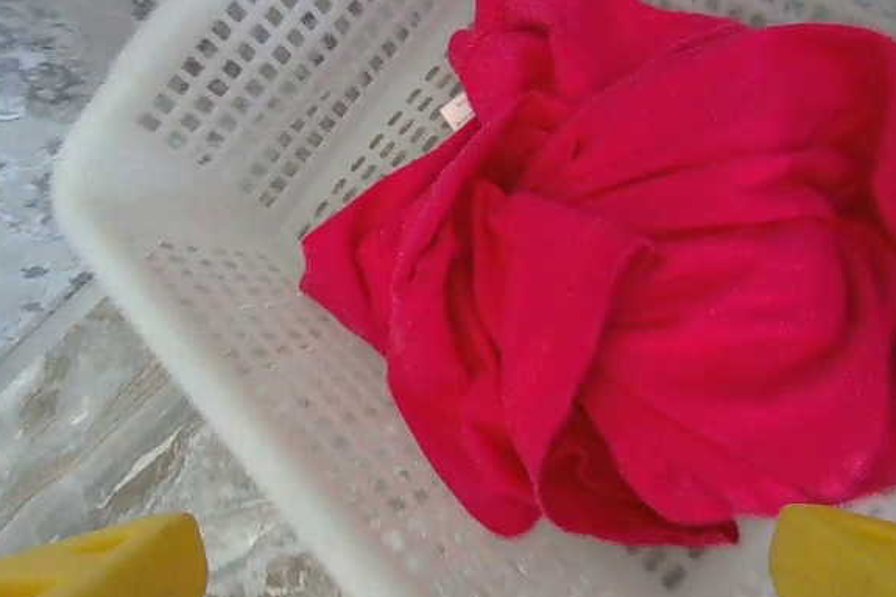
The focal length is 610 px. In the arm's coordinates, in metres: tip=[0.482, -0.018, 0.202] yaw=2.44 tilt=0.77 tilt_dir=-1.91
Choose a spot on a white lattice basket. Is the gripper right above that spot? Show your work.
White lattice basket: at (169, 247)
Where the gripper would land: (610, 501)
Gap right in the image ≈ -0.175 m
Gap up in the image ≈ 0.108 m
Image right, in the arm's axes = (cos(yaw), sin(yaw)) = (cos(2.44), sin(2.44)) = (-0.764, 0.645)
Image up, in the arm's axes = (-sin(yaw), cos(yaw)) = (-0.645, -0.764)
Move = gap right · image right + gap up · image up = -0.175 · (-0.764, 0.645) + 0.108 · (-0.645, -0.764) = (0.064, -0.195) m
New position = tip + move = (0.482, -0.018) + (0.064, -0.195) = (0.546, -0.213) m
Length of the move = √(0.064² + (-0.195)²) = 0.205 m
Lined up (within 0.02 m)? 0.205 ≥ 0.02, so no
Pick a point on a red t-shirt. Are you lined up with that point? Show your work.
Red t-shirt: at (652, 278)
Where the gripper would land: (610, 501)
Gap right in the image ≈ 0.024 m
Gap up in the image ≈ 0.065 m
Image right, in the arm's axes = (cos(yaw), sin(yaw)) = (cos(2.44), sin(2.44)) = (-0.764, 0.645)
Image up, in the arm's axes = (-sin(yaw), cos(yaw)) = (-0.645, -0.764)
Move = gap right · image right + gap up · image up = 0.024 · (-0.764, 0.645) + 0.065 · (-0.645, -0.764) = (-0.060, -0.034) m
New position = tip + move = (0.482, -0.018) + (-0.060, -0.034) = (0.422, -0.052) m
Length of the move = √((-0.060)² + (-0.034)²) = 0.069 m
Lined up (within 0.02 m)? 0.069 ≥ 0.02, so no
